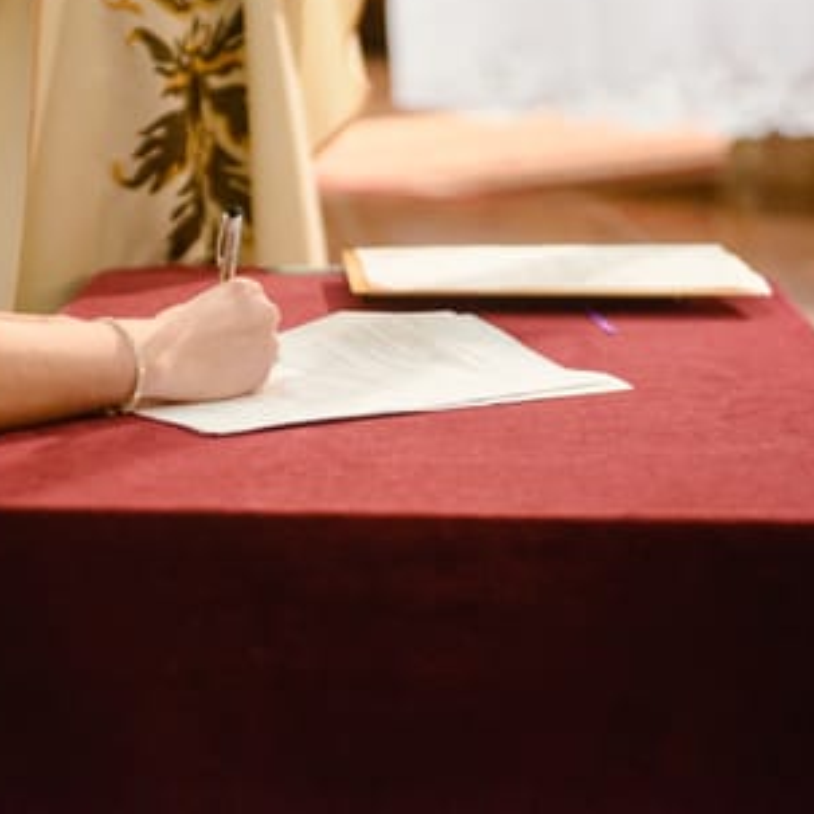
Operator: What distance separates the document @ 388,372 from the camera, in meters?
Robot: 1.610 m
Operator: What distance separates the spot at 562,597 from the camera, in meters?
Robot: 1.347 m
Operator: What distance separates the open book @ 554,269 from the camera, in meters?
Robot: 1.865 m
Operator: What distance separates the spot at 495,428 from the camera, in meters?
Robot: 1.487 m
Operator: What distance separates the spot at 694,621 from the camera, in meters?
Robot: 1.348 m
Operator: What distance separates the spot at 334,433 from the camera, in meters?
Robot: 1.478 m
